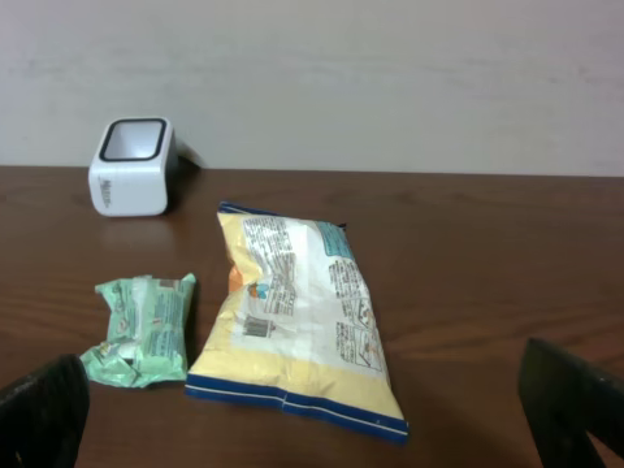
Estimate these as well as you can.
Input: how far left-right is the green pack at pixel (137,359) relative to the hand
Output: 10.4cm to the left.
Input: The green pack at pixel (137,359): how far in front of the fingers, along the direction the hand points?
Output: 14.4cm.
Input: How far do I need to slide sideways to line up with the white scanner at pixel (134,161)?
Output: 18.6cm to the left.
